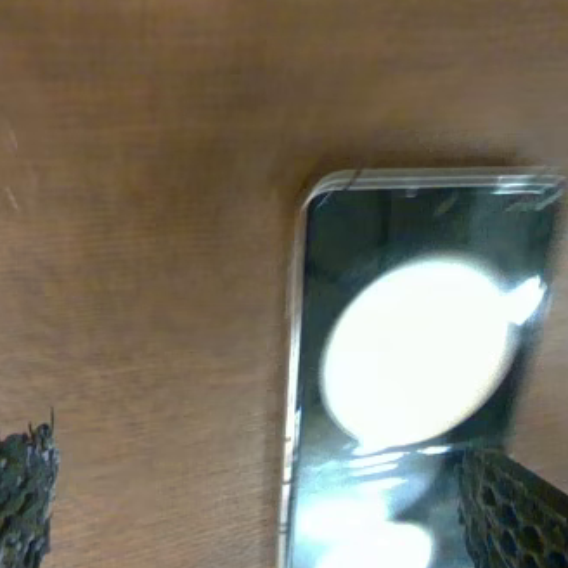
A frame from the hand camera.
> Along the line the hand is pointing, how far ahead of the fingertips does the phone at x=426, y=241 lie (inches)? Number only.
2.2
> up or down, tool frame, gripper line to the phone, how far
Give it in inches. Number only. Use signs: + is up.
+0.8
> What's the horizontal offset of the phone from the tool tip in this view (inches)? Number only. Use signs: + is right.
+1.5
